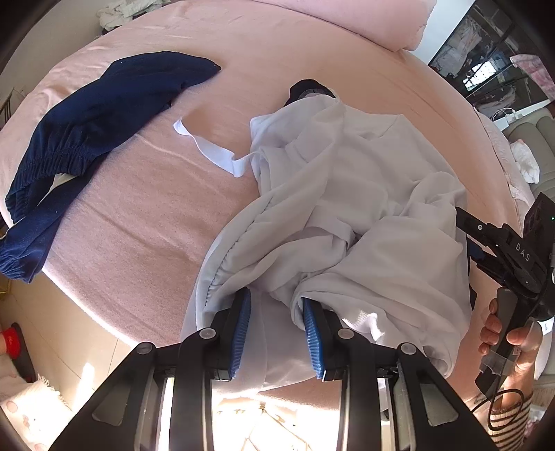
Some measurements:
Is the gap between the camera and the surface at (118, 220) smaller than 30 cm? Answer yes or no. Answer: yes
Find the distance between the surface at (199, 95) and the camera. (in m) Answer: approx. 0.187 m
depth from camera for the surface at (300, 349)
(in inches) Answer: approx. 5.0 in
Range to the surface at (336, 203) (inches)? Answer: approx. 6.1 in
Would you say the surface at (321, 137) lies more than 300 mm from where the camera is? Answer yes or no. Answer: no
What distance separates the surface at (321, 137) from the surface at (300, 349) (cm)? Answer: approx. 14.4 cm
